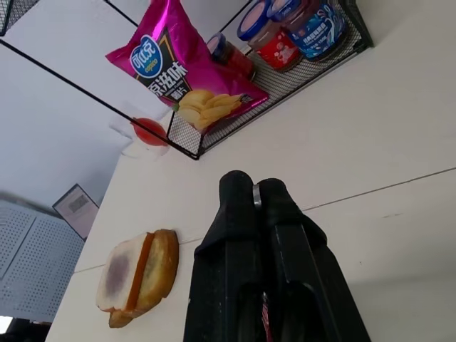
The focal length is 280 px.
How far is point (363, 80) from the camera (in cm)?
27.3
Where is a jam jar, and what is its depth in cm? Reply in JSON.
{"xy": [263, 35], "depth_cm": 33.9}
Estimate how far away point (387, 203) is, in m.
0.199
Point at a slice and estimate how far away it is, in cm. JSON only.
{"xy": [119, 285], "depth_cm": 38.5}
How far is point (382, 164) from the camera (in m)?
0.216
